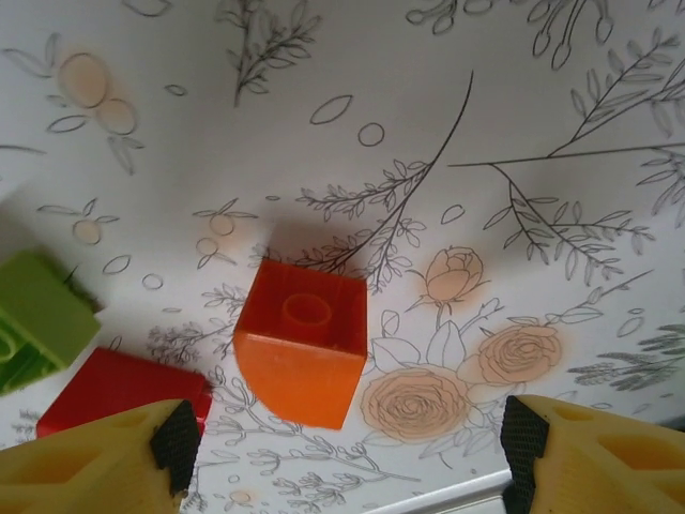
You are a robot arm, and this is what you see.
Question: whats closer to the camera the surface at (493, 187) or the surface at (597, 441)
Answer: The surface at (597, 441)

Question: How far does the camera sit from the surface at (396, 90)? I need it in mm.
Answer: 97 mm

Question: The surface at (185, 458) closer than the surface at (3, 371)? True or false?
Answer: True

Question: The surface at (618, 157) is less than 50 mm from camera, true? True or false?
Answer: False

Question: How far would I have to move to get from the surface at (246, 146) to the surface at (3, 371) in a straight line? I need it in mm.
Answer: 98 mm

Question: 80 mm: is the surface at (246, 146) farther than that from the camera? True or false?
Answer: True

